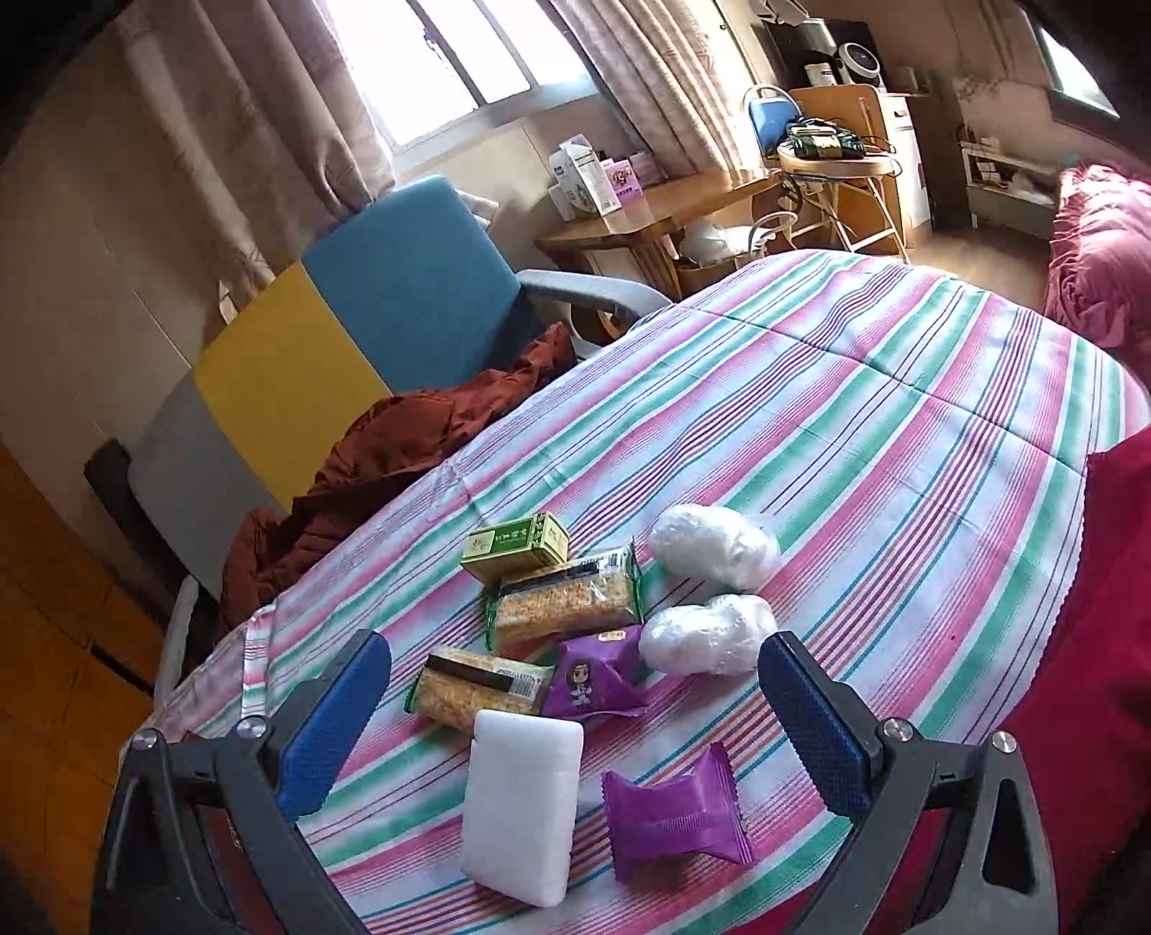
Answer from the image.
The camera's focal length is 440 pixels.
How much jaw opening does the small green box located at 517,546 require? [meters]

That'd be about 0.038 meters.

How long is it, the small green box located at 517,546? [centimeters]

I'd put the small green box located at 517,546 at 8.1 centimeters.

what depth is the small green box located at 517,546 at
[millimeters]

It's 296 millimeters away.

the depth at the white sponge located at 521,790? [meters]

That's 0.173 meters.

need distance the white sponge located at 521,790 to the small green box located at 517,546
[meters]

Close to 0.161 meters.

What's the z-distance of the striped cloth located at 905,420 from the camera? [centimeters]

That's 25.1 centimeters.

